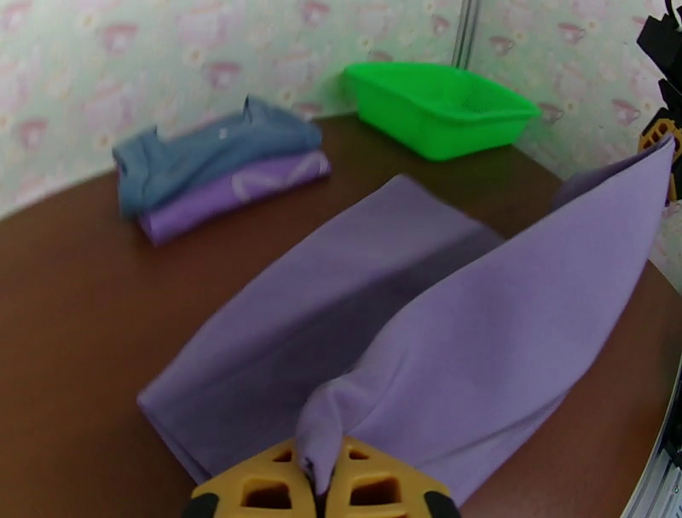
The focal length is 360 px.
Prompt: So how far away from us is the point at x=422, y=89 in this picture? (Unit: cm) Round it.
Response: about 66 centimeters

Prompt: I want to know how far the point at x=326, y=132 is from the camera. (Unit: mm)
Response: about 557 millimeters

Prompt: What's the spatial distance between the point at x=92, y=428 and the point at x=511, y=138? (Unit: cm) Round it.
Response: about 75 centimeters

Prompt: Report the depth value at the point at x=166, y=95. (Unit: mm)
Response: about 454 millimeters

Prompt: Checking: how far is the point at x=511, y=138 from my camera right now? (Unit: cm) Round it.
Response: about 58 centimeters

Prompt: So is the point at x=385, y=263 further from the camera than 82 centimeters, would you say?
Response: no

